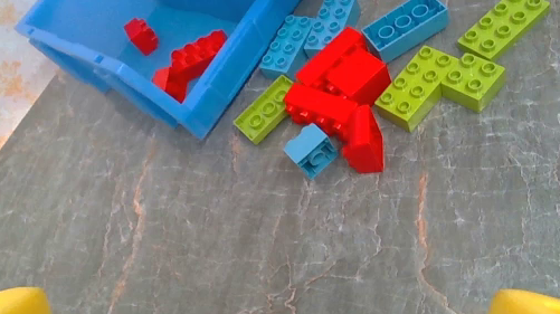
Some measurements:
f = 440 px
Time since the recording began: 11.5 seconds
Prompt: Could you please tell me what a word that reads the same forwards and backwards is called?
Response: A word that reads the same forwards and backwards is called a palindrome.

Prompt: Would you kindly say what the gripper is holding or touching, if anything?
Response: The gripper doesn't appear to be holding or touching anything.

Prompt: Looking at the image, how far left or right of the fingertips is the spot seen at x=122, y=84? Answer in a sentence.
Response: The horizontal offset in the image from the tool tip to the spot seen at x=122, y=84 is 0.125 metres to the left.

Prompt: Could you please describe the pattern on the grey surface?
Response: The grey surface has a stone-like look with thin brownish and pale veins running across it.

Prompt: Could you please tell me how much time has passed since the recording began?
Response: 11.5 seconds have passed since the recording began.

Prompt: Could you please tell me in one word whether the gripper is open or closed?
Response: Open

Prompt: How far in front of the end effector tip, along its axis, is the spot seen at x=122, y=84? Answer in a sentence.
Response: Along the tool axis, the spot seen at x=122, y=84 sits beyond the tool tip by 0.292 metres.

